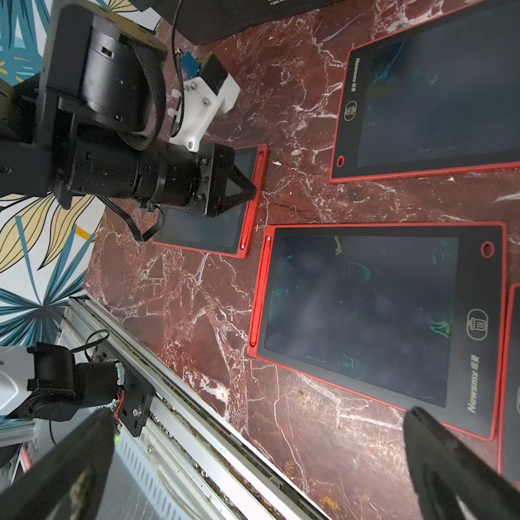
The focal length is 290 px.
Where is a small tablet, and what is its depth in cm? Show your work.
Position in the image: (377, 311)
Opposite edges: (253, 310), (501, 331)
Size in pixels = √((501 − 253)² + (331 − 310)²) = 249 px
Physical size ≈ 22.2 cm
Distance from the camera = focal length × physical size ÷ size in pixels = 290 × 22.2 ÷ 249 = 25.9 cm
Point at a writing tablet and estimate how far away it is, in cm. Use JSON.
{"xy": [221, 235], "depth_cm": 40.2}
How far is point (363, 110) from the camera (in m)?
0.301
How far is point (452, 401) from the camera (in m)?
0.214
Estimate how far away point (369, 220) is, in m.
0.280
